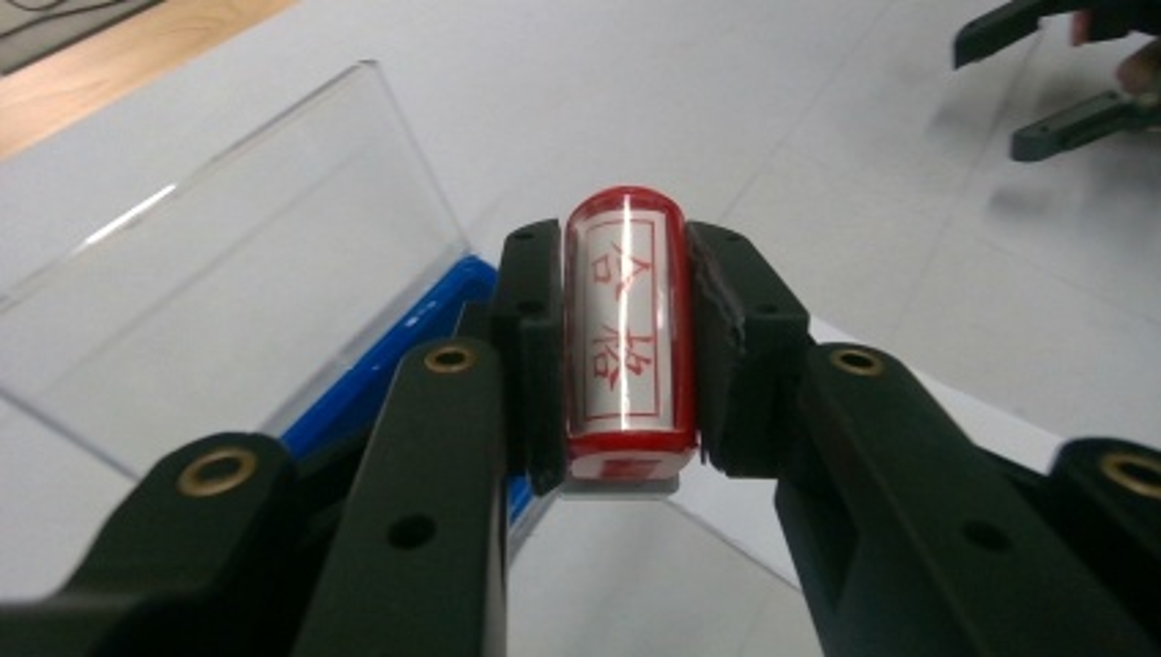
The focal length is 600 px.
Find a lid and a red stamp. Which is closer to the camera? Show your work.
Lid: at (234, 275), depth: about 22.7 cm
Red stamp: at (625, 335), depth: about 9.9 cm
Depths: 9.9 < 22.7
Closer: red stamp
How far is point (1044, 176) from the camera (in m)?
0.318
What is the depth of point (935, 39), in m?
0.383
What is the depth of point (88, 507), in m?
0.203
